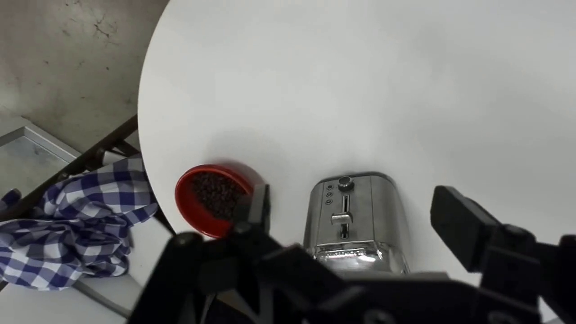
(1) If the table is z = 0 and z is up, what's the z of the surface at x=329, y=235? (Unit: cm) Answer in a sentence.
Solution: Its height is 15.7 centimeters.
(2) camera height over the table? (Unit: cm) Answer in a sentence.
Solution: The camera is at 51.8 centimeters.
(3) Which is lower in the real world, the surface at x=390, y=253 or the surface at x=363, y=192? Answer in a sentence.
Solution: The surface at x=363, y=192 is lower.
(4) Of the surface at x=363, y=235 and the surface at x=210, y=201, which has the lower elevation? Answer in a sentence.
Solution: The surface at x=210, y=201 is lower.
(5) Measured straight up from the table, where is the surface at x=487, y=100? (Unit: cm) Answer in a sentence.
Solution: It's 0.0 centimeters up.
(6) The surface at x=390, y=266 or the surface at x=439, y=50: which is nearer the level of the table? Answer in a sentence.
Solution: The surface at x=439, y=50 is lower.
